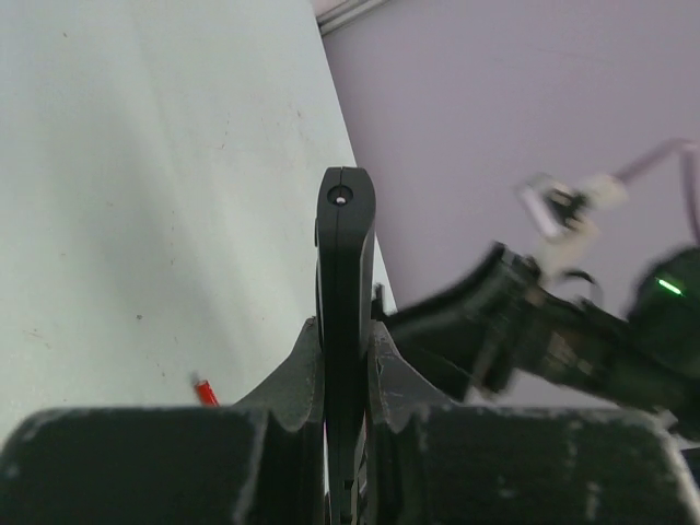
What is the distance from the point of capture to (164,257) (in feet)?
1.139

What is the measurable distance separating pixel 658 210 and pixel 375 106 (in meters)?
0.512

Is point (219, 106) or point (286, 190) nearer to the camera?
point (219, 106)

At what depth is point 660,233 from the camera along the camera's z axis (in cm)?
66.7

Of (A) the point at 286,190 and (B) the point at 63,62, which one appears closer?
(B) the point at 63,62

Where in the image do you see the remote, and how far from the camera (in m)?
[346, 286], 0.094 m

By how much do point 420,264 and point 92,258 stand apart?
62.7cm

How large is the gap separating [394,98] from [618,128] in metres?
0.380

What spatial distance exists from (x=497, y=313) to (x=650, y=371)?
0.102 metres

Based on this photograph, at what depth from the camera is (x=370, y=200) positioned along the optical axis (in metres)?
0.103

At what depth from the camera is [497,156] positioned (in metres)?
0.749

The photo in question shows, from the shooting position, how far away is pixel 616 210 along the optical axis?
2.250ft

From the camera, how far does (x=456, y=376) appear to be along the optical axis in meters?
0.308

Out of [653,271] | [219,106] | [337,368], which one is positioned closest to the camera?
[337,368]

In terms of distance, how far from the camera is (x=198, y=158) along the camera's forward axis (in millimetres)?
411

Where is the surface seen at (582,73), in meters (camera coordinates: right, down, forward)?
(0.365, -0.307, 0.676)

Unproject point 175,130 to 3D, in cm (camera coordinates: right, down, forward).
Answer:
(-16.4, -12.5, 39.1)

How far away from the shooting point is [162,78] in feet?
1.281
